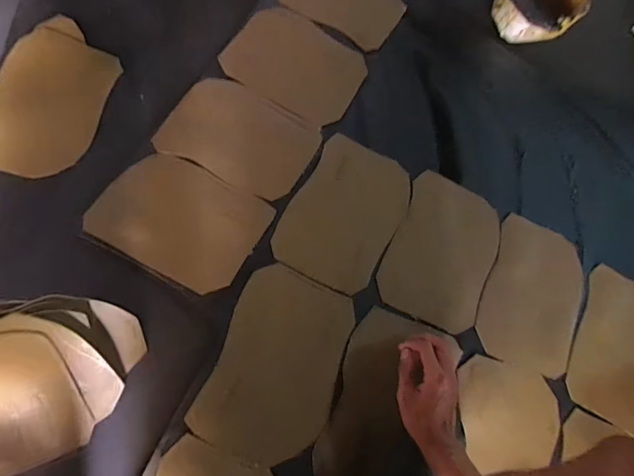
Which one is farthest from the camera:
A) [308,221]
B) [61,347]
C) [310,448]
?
[308,221]

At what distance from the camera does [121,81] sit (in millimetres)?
679

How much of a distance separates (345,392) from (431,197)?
0.35 m

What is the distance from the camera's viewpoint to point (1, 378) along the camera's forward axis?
1.643 ft

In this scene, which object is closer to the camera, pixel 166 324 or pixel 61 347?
pixel 61 347

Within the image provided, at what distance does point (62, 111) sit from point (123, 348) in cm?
39.8

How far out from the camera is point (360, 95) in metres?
0.68

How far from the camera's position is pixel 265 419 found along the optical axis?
1.804ft

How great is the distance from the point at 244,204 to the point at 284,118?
171mm

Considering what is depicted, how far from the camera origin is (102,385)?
537mm

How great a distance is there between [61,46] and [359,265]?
60.5 centimetres

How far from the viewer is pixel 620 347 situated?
2.272 ft

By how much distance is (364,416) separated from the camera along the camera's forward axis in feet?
1.86

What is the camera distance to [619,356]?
704 mm

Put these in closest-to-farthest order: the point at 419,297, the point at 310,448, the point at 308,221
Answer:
the point at 310,448, the point at 308,221, the point at 419,297

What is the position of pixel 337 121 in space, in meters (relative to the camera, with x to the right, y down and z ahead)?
(0.037, -0.209, 0.685)

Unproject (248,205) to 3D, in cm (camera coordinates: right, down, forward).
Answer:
(-10.5, -5.2, 62.0)

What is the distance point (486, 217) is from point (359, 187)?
21.6 cm

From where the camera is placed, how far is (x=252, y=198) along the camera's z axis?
0.63m

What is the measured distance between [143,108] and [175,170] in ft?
0.42

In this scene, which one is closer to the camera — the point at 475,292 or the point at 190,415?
the point at 190,415

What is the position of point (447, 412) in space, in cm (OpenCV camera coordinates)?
(17.0, 22.4, 51.0)
